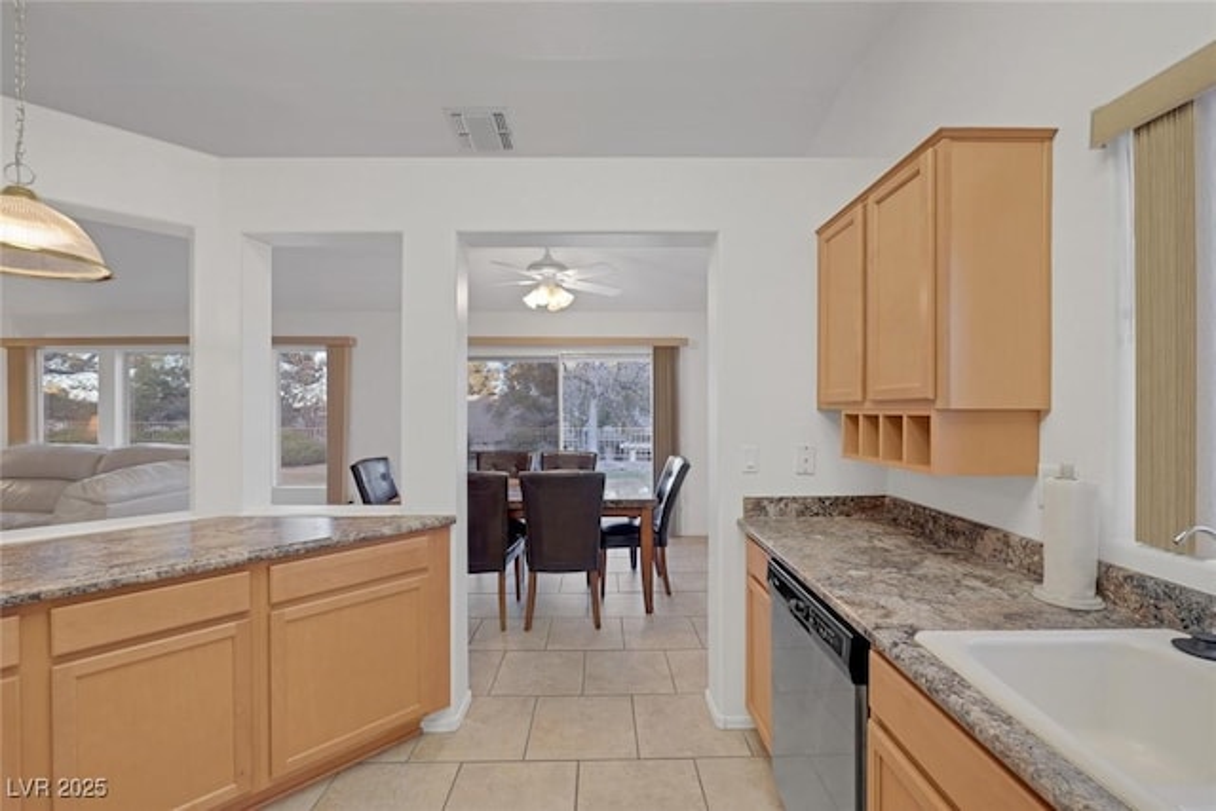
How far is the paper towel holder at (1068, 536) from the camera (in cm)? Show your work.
Edges: (1068, 465), (1068, 609)
True span ~ 33.6 cm
Span in the image = 609 - 465 = 144 px
Focal length ~ 550 px
Distance = focal length * true span / span in the image = 550 * 33.6 / 144 = 128.3 cm
